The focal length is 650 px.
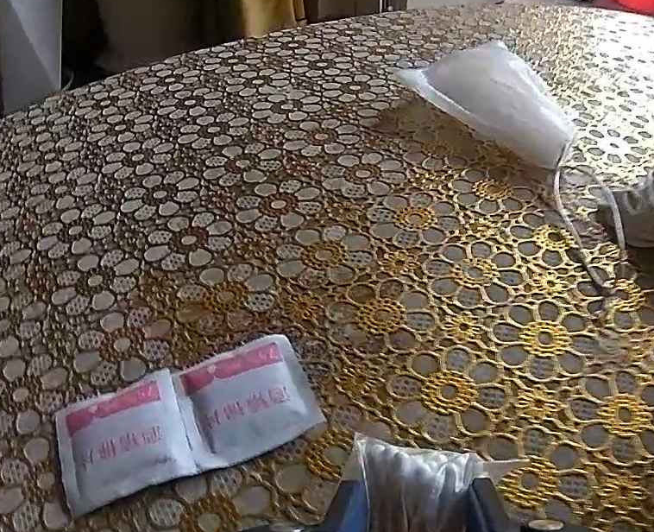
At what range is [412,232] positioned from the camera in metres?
0.30

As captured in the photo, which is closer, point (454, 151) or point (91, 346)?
point (91, 346)

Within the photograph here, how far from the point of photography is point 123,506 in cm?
20.0

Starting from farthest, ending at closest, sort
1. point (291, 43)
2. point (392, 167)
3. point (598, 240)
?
point (291, 43) → point (392, 167) → point (598, 240)

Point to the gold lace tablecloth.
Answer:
[77,217]

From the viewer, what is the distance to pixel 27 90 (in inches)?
56.88

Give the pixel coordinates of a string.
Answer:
[558, 203]

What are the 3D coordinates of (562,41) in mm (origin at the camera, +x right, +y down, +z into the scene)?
(184, -186, 477)

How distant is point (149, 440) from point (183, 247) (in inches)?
4.23

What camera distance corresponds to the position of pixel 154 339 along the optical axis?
10.09 inches

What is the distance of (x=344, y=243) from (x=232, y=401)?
0.325ft

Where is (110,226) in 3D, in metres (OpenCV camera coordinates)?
(-0.110, -0.022, 0.315)

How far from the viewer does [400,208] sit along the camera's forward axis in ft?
1.02

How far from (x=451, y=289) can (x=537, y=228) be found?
0.204ft

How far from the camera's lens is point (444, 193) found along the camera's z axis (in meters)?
0.32

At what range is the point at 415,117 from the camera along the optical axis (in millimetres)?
378

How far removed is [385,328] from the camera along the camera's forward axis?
9.97 inches

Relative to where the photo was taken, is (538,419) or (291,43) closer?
(538,419)

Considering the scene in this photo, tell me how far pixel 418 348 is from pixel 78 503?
138 mm
